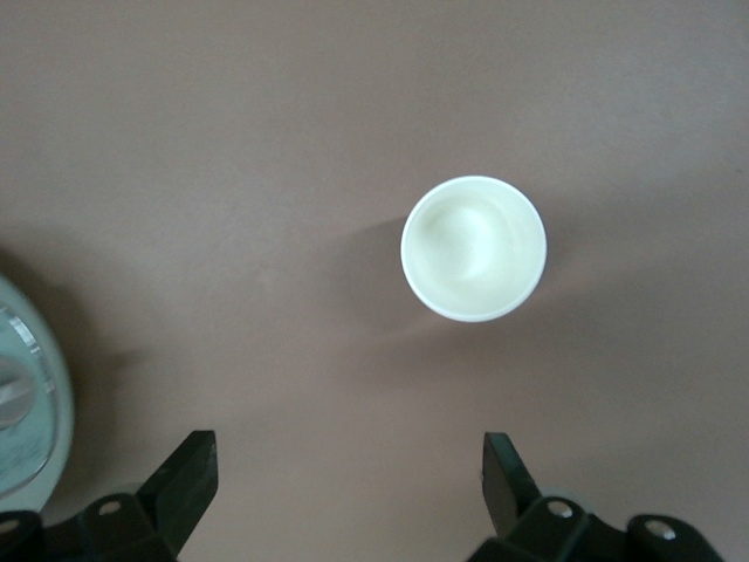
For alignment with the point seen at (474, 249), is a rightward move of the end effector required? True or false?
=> True
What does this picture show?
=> A round white cup-like container sits on a plain greyish-brown surface, with a pale green round object partly in view at the left edge and two black gripper fingers at the bottom.
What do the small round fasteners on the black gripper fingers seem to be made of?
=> They seem to be made of metal.
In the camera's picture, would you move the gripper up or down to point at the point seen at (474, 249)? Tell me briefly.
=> Head up to aim at the point seen at (474, 249).
